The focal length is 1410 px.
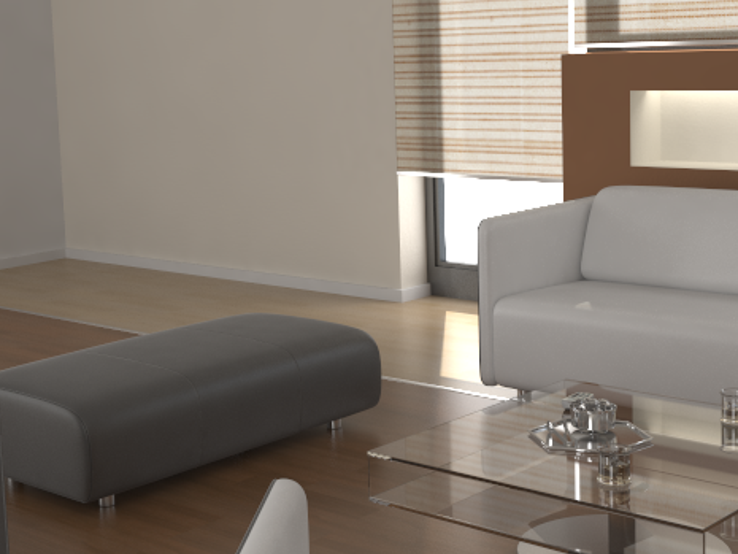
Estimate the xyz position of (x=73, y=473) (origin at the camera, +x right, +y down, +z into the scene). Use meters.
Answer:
(-0.83, 0.56, 3.94)

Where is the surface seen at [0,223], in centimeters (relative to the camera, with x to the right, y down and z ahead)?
(-222, -32, 834)

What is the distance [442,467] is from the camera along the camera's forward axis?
341 cm

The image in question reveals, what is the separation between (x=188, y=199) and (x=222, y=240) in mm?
347

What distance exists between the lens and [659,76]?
581 cm

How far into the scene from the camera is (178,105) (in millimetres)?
7856

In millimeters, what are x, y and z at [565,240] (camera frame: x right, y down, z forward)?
(737, -140, 5382)

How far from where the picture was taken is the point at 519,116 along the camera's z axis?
6373mm

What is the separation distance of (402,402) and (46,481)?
153 centimetres

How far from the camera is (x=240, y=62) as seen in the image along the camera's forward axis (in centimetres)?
749

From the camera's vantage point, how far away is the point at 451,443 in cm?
360

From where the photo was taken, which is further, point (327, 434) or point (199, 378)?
point (327, 434)

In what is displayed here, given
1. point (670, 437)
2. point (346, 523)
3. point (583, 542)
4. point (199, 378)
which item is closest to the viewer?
point (583, 542)

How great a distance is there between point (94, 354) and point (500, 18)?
2.78 m

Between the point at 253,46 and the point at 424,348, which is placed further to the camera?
the point at 253,46

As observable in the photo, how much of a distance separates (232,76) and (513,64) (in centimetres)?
183

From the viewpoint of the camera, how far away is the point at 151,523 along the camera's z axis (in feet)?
12.9

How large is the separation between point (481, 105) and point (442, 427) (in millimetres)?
3013

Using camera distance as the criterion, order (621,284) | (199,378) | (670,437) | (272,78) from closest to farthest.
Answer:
(670,437), (199,378), (621,284), (272,78)

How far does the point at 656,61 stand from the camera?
5.81 m

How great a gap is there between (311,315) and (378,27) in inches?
56.5

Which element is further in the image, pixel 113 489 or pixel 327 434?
pixel 327 434

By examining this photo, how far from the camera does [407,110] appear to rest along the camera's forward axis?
6.78 metres
